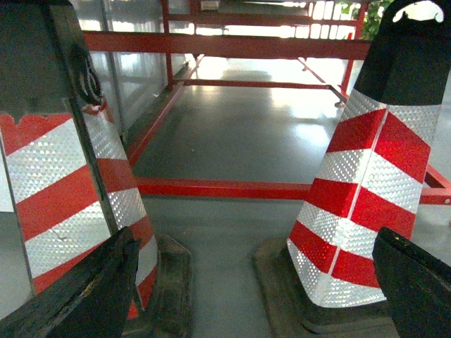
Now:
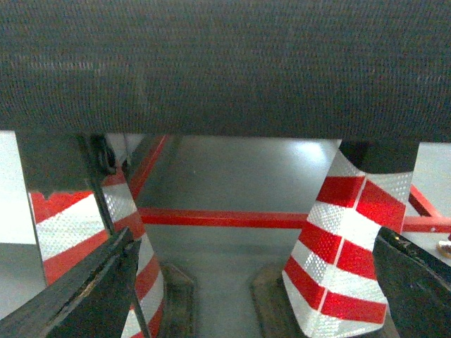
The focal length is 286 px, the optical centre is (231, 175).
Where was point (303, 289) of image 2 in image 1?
[311, 252]
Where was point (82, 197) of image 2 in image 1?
[60, 122]
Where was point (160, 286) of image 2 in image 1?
[153, 251]
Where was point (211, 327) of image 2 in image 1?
[210, 298]
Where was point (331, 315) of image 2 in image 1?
[343, 279]
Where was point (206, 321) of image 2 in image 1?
[204, 292]
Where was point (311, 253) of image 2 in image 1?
[321, 211]
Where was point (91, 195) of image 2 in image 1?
[70, 120]
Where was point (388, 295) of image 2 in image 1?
on the gripper
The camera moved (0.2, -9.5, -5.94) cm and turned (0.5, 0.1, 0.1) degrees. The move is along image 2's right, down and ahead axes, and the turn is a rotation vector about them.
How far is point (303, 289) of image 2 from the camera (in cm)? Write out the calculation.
In image 1: (311, 252)
Lens distortion: small
Corrected for the turn = (311, 252) rotated by (-0.5, -0.1, -0.1) degrees = (311, 255)
Shift in y = 255 - 289 = -34 px
Pixels from centre = 255 - 175 = 80 px
Depth = (focal length * move down - pixels from centre * move ahead) / shift = (286 * (-9.5) - 80 * (-5.94)) / (-34) = (-2717 - (-475.2)) / (-34) = -2241.8 / (-34) = 65.9 cm
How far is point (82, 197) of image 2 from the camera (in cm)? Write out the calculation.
In image 1: (60, 122)
Lens distortion: small
Corrected for the turn = (60, 122) rotated by (-0.5, -0.1, -0.1) degrees = (60, 125)
Shift in y = 125 - 197 = -72 px
Pixels from centre = 125 - 175 = -50 px
Depth = (focal length * move down - pixels from centre * move ahead) / shift = (286 * (-9.5) - (-50) * (-5.94)) / (-72) = (-2717 - 297) / (-72) = -3014 / (-72) = 41.9 cm
